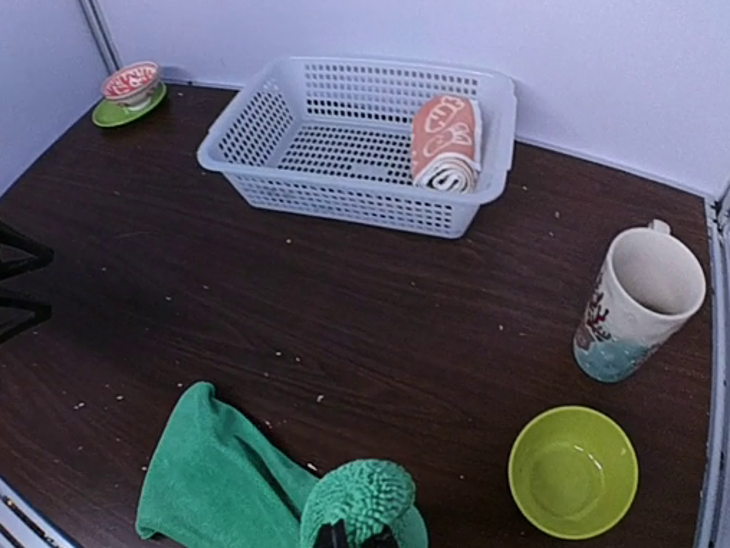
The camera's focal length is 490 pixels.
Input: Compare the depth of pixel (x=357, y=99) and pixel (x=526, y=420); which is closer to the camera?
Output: pixel (x=526, y=420)
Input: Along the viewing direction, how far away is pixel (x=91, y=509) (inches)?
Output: 15.2 inches
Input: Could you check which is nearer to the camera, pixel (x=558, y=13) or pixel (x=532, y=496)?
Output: pixel (x=532, y=496)
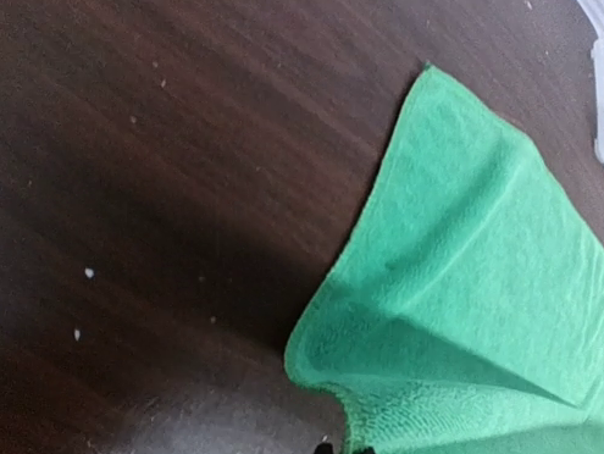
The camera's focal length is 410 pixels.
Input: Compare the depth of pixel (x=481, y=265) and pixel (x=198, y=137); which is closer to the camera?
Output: pixel (x=198, y=137)
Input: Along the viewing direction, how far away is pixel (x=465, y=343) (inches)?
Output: 8.5 inches
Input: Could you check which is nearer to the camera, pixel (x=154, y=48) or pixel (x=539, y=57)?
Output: pixel (x=154, y=48)
